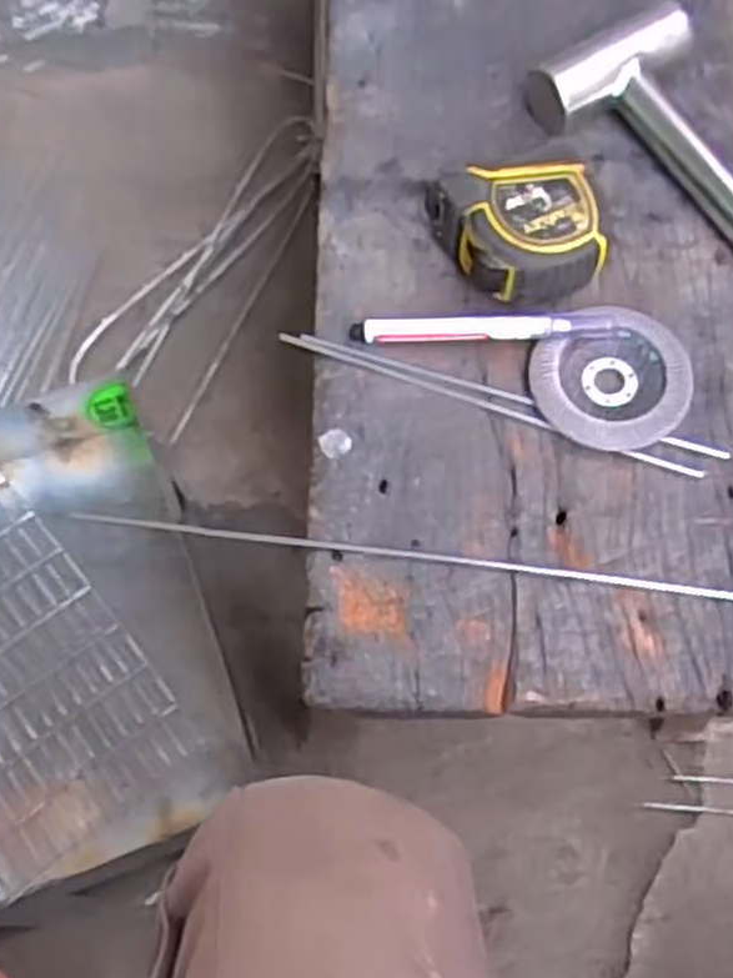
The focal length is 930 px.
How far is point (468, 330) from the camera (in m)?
0.476
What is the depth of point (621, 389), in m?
0.469
